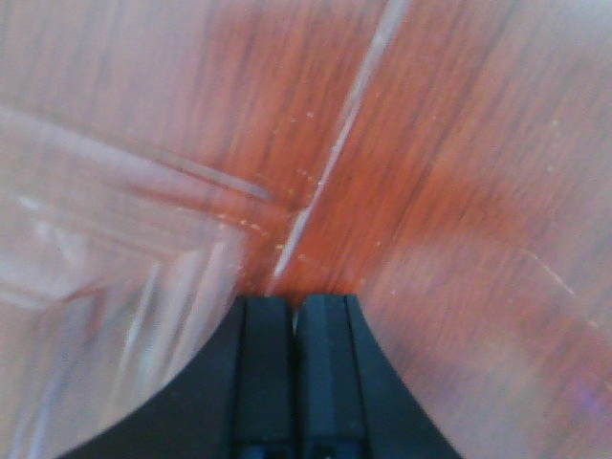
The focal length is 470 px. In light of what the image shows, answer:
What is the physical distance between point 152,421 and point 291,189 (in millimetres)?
66

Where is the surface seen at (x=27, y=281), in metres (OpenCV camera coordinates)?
(-0.071, 0.020, 0.126)

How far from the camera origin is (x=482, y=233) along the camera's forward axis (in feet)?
0.421

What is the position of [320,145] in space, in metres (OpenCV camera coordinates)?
(0.006, -0.015, 0.116)

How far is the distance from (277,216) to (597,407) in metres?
0.105

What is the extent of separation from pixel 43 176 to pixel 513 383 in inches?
5.58

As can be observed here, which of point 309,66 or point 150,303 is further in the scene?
point 150,303

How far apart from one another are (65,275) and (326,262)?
0.070 meters

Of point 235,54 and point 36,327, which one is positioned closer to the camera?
point 235,54

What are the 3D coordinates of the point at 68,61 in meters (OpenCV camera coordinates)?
(-0.052, -0.033, 0.109)

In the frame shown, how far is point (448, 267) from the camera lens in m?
0.135

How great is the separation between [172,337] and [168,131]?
5.8 centimetres

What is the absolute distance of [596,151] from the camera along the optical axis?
11.1 cm

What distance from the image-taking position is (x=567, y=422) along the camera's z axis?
0.453 ft

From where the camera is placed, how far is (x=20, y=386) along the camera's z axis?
0.137 m

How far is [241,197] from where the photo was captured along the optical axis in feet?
0.395

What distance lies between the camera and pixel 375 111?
0.375 feet

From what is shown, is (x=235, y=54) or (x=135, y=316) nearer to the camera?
(x=235, y=54)

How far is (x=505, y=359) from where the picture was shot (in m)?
0.140

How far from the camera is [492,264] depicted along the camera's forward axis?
13.2 centimetres

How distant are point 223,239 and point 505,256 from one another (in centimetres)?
7.6
